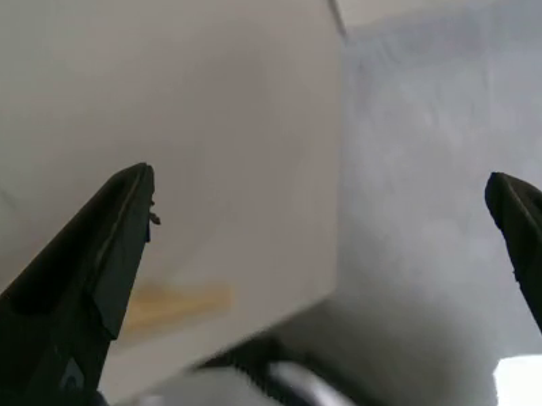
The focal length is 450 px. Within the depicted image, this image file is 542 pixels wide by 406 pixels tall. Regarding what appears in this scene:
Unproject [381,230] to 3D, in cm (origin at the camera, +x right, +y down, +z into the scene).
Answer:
(18.3, 4.5, 73.5)

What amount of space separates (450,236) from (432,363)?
7.83 inches

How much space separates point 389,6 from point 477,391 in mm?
579

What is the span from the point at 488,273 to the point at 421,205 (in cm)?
14.4

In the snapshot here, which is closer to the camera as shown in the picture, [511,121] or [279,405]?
[279,405]

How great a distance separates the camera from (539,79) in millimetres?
667

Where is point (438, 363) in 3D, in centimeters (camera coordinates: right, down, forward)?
(25.9, 24.9, 68.3)

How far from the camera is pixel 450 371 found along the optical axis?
67.5 centimetres

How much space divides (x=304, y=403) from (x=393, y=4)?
0.52 m

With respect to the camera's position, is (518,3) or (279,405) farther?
(518,3)

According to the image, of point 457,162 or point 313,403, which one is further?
point 457,162

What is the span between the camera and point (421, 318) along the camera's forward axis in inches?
27.50

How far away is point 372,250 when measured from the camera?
28.97 inches

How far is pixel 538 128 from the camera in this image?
66.3cm

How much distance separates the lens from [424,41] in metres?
0.73

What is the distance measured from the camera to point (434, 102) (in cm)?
72.0

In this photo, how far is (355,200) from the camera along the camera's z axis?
2.474 feet

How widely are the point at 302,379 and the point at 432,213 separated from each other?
353 mm

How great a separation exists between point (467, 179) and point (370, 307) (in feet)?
0.85

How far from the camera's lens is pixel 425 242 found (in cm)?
70.7

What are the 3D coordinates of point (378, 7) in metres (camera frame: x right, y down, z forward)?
(0.148, -0.270, 0.601)
